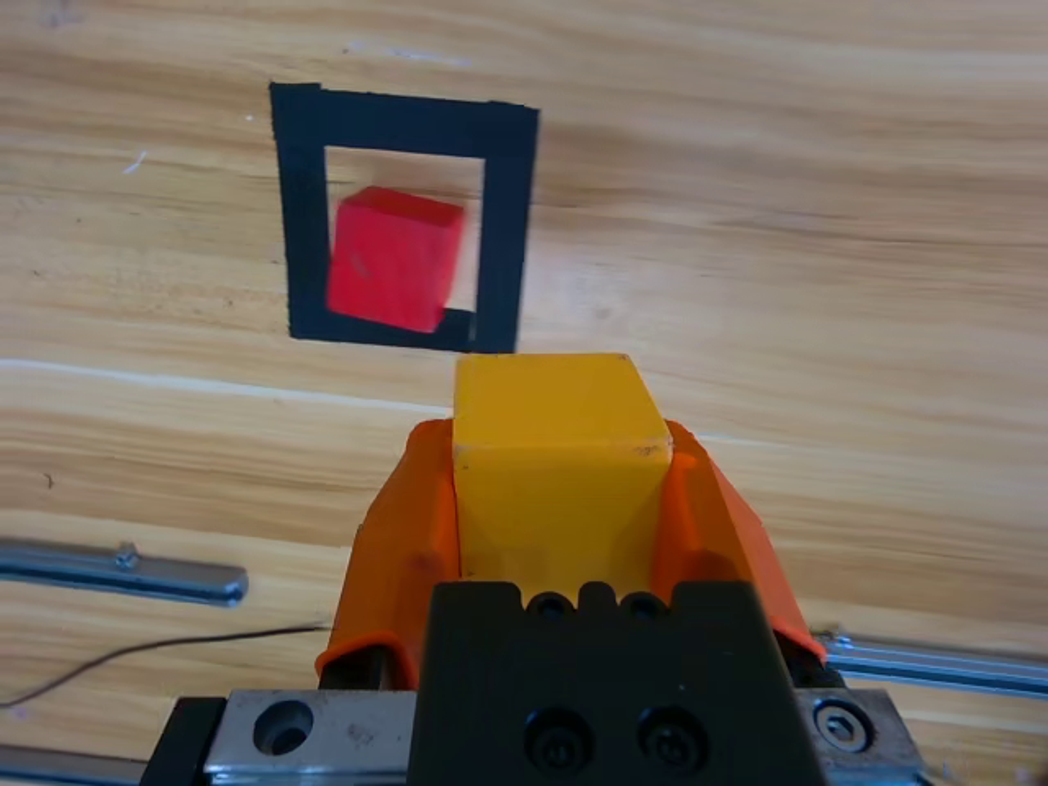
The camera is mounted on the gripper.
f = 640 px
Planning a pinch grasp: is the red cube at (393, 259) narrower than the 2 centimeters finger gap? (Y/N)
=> N
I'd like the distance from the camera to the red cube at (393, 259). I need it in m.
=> 0.225 meters
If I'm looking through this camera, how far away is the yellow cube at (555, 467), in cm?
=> 11.9 centimeters
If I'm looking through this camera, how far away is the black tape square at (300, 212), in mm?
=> 261 millimeters
